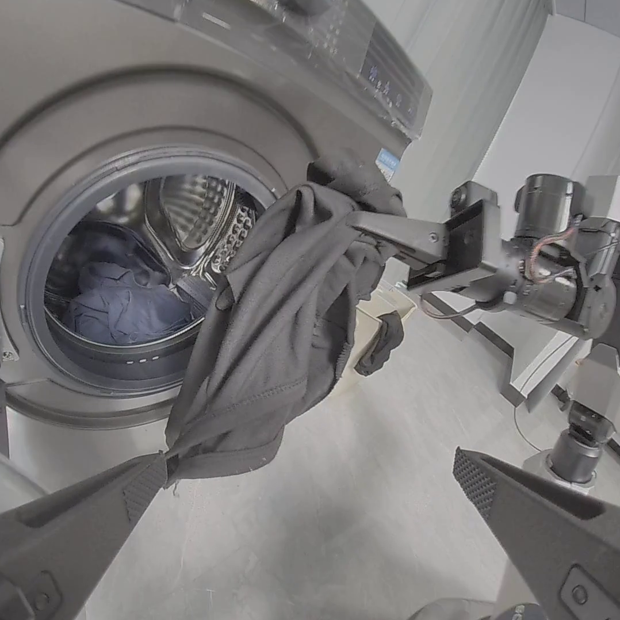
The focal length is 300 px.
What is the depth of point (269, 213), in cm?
21.0
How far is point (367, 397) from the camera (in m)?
1.08
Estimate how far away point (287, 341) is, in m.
0.21
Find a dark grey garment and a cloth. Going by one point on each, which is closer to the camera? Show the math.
Dark grey garment: at (275, 342), depth ≈ 20.4 cm
Cloth: at (125, 302), depth ≈ 44.8 cm
Compare the depths: 20.4 < 44.8
Answer: dark grey garment
